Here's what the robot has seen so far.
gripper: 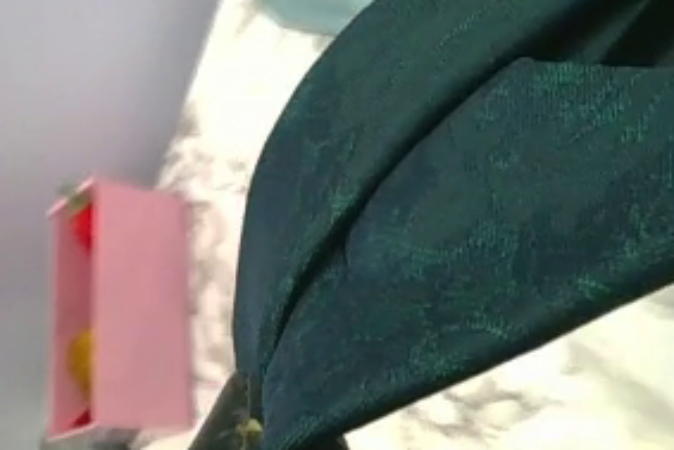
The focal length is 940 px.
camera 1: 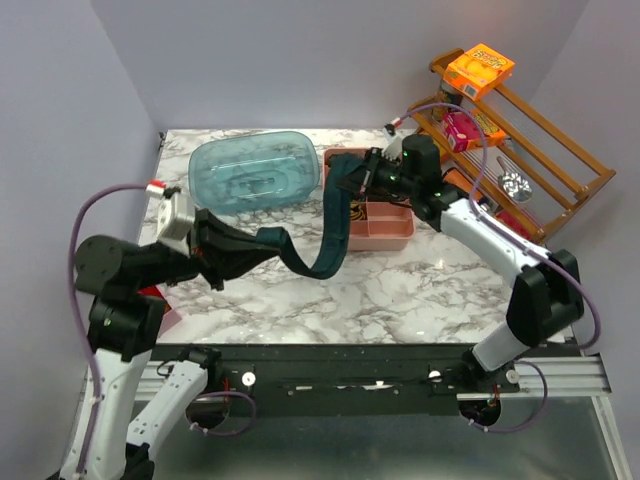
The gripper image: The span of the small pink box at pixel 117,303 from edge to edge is 0.10 m.
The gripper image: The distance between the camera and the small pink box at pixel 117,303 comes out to 0.61 m.
